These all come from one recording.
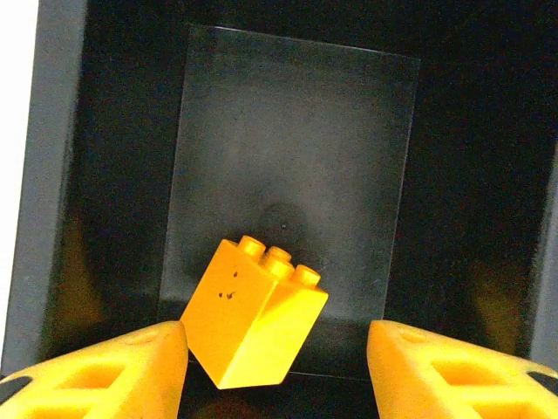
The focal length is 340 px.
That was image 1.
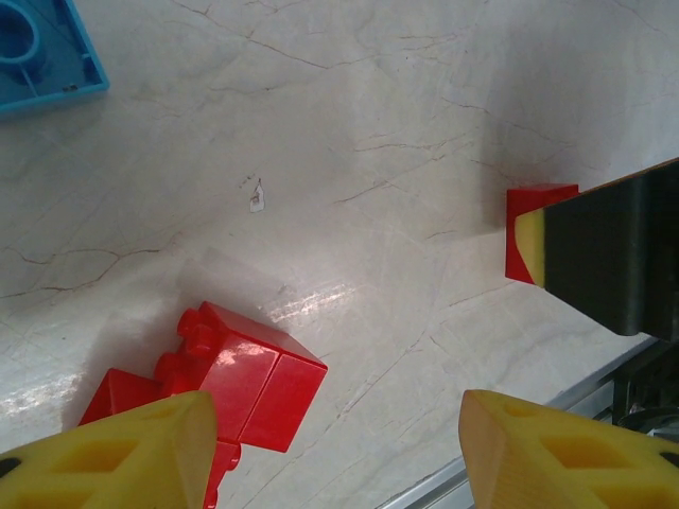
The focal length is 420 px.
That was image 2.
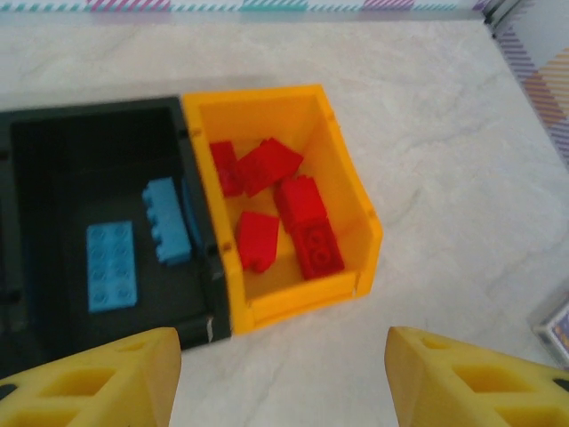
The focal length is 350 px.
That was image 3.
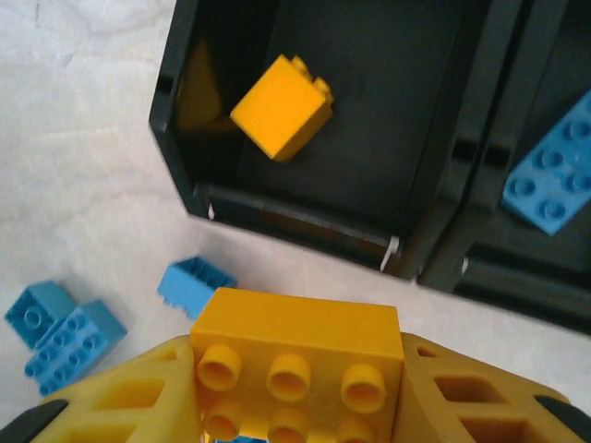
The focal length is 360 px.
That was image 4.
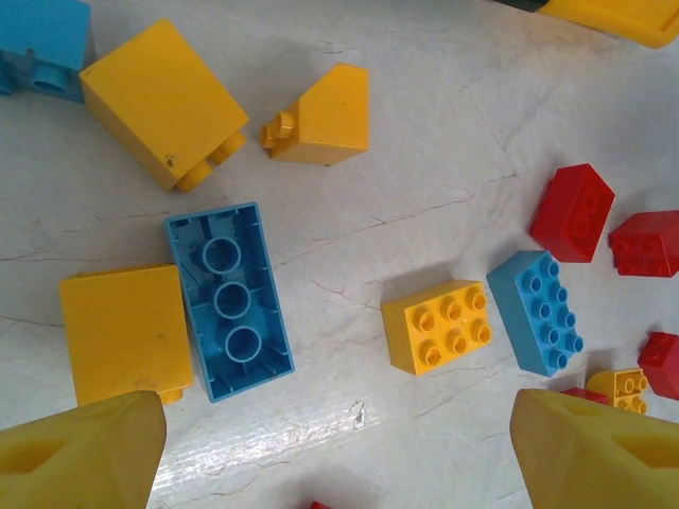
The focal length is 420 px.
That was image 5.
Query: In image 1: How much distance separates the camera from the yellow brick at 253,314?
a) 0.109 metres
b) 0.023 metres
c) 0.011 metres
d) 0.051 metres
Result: a) 0.109 metres
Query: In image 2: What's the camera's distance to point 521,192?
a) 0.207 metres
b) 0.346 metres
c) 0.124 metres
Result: a) 0.207 metres
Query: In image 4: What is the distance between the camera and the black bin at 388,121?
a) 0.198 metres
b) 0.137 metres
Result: a) 0.198 metres
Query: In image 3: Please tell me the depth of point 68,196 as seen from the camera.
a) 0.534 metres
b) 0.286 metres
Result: b) 0.286 metres
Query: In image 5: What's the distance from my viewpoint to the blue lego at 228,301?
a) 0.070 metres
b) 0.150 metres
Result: b) 0.150 metres
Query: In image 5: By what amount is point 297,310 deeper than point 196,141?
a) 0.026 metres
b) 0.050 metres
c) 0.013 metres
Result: b) 0.050 metres
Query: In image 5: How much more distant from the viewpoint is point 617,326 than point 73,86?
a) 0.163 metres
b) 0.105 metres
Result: a) 0.163 metres
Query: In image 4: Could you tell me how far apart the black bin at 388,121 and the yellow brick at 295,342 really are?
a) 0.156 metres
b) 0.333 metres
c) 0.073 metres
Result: a) 0.156 metres
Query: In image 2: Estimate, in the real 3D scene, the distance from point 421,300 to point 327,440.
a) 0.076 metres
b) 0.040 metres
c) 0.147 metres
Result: a) 0.076 metres
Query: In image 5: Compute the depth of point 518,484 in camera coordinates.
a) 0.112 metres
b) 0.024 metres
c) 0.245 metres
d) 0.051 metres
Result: c) 0.245 metres
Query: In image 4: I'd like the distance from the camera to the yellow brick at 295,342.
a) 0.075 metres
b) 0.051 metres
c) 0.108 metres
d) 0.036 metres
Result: a) 0.075 metres
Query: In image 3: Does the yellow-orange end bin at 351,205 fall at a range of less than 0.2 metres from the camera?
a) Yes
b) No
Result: b) No
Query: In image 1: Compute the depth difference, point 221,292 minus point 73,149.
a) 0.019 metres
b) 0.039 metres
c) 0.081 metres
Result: b) 0.039 metres
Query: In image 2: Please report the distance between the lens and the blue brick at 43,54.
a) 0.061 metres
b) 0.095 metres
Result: b) 0.095 metres
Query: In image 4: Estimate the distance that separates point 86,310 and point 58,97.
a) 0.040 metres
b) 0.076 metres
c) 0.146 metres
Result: c) 0.146 metres
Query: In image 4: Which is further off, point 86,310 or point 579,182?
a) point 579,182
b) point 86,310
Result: b) point 86,310
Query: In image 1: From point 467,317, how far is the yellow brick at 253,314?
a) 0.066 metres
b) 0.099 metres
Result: a) 0.066 metres
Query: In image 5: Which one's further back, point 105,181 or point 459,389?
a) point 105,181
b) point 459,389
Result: b) point 459,389
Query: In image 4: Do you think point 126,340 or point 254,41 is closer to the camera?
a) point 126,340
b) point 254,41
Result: b) point 254,41
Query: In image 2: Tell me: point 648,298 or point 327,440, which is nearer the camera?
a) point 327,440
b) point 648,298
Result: b) point 648,298
